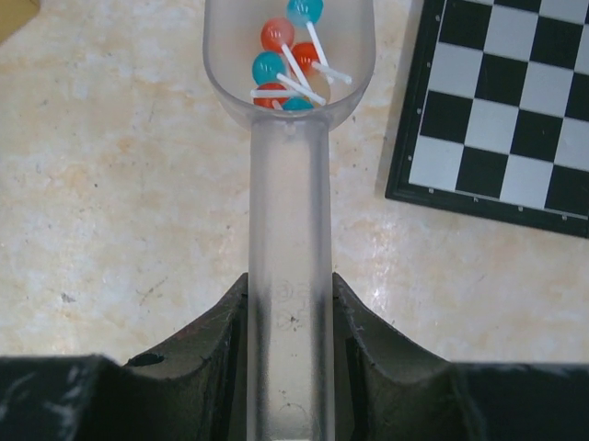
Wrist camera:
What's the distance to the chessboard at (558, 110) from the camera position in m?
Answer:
0.296 m
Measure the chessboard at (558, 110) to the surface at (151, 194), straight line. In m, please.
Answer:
0.323 m
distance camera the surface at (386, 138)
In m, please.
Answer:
0.319 m
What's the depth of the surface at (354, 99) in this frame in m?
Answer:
0.130 m
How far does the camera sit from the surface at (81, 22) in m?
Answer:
0.317 m
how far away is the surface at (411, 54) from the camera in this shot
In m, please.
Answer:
0.317 m
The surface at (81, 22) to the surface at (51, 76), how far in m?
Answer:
0.049 m
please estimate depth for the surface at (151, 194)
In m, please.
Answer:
0.322 m
